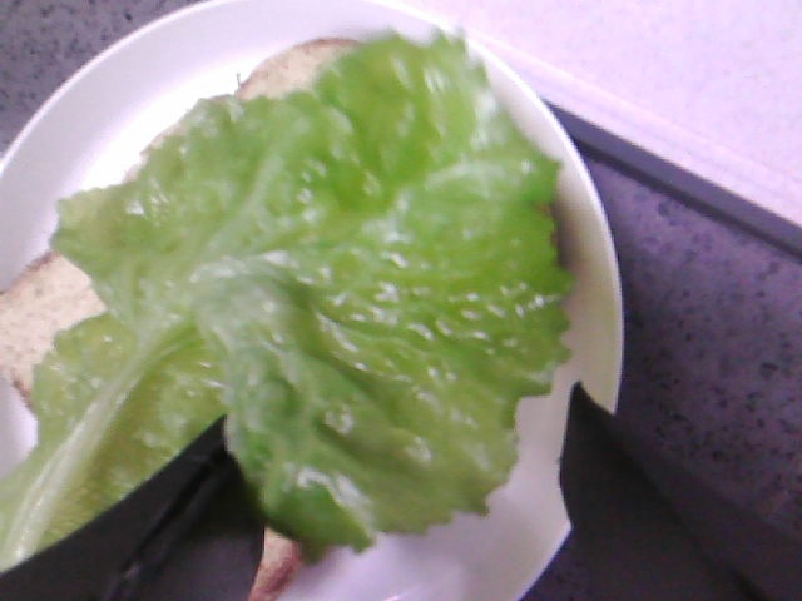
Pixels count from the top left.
side-to-side offset of the lettuce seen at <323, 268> from fingertips
Answer: left: 17 mm
how to center the jaws on the plate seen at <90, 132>? left or right, up or down, how much
Answer: left: 96 mm, then up: 48 mm
My fingers vs the bread seen at <52, 297>: how far apart, left to right?
Answer: left: 98 mm
How far in front of the tool tip does the lettuce sit along the gripper's axis, ignoring sideways offset?
Answer: 11 mm
